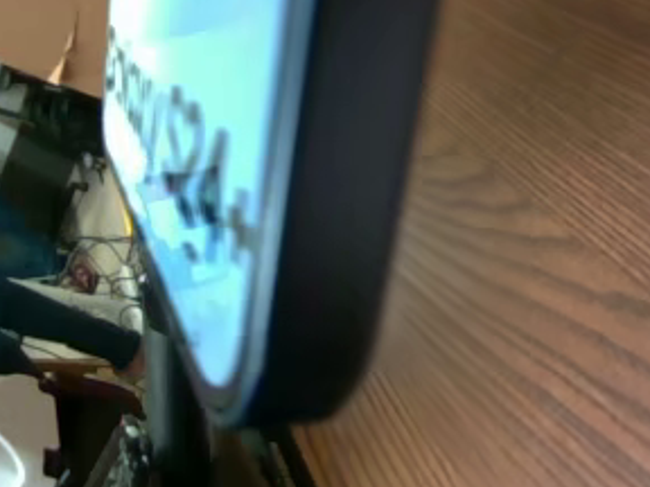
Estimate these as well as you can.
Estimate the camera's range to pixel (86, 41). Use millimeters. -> About 798mm
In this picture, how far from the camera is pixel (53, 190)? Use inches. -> About 144.9in
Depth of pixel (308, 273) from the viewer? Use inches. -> About 1.5in
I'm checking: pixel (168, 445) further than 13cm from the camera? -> No
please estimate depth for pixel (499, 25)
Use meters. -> About 0.402m
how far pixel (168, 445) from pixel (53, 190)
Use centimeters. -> About 387.7cm
